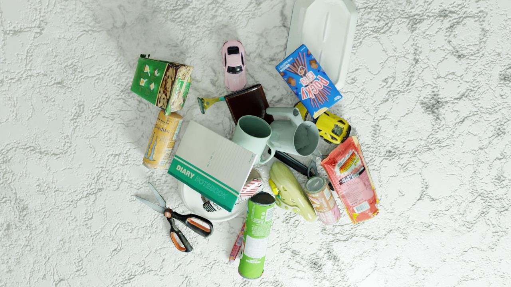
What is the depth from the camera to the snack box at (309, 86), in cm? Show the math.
Edge pixels: (288, 55), (328, 108)
True size across the view: about 15.6 cm
Apparent size = sqrt((328 - 288)^2 + (108 - 55)^2) = 66 px
Focal length: about 370 px
Distance = focal length * true size / apparent size = 370 * 15.6 / 66 = 87.5 cm
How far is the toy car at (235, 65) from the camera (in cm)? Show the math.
Edge pixels: (232, 40), (236, 91)
True size across the view: about 12.3 cm
Apparent size = sqrt((236 - 232)^2 + (91 - 40)^2) = 51 px
Distance = focal length * true size / apparent size = 370 * 12.3 / 51 = 89.2 cm
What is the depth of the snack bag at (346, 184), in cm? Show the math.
Edge pixels: (336, 147), (374, 216)
True size across the view: about 20.5 cm
Apparent size = sqrt((374 - 336)^2 + (216 - 147)^2) = 79 px
Distance = focal length * true size / apparent size = 370 * 20.5 / 79 = 96.0 cm
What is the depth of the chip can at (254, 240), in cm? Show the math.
Edge pixels: (263, 191), (248, 279)
True size across the view: about 23.2 cm
Apparent size = sqrt((263 - 248)^2 + (279 - 191)^2) = 89 px
Distance = focal length * true size / apparent size = 370 * 23.2 / 89 = 96.4 cm
